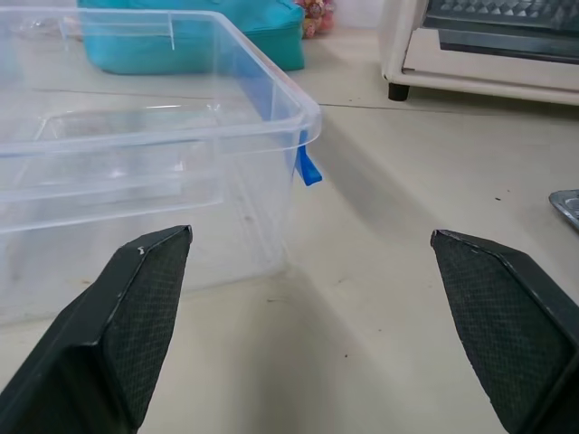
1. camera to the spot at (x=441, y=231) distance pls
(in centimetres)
The camera is 9.9 cm from the spot at (x=441, y=231).
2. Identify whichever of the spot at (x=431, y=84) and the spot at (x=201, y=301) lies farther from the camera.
That's the spot at (x=431, y=84).
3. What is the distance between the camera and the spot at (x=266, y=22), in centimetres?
Somewhere near 33.8 cm.
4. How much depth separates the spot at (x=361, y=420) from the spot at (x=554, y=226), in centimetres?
7.7 cm farther.
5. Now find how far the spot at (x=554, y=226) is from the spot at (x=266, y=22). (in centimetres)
It comes to 29.5 cm.
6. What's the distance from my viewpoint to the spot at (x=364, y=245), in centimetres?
Approximately 16.1 cm.
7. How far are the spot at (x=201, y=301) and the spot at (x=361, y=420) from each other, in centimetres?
I'd say 6.8 cm.
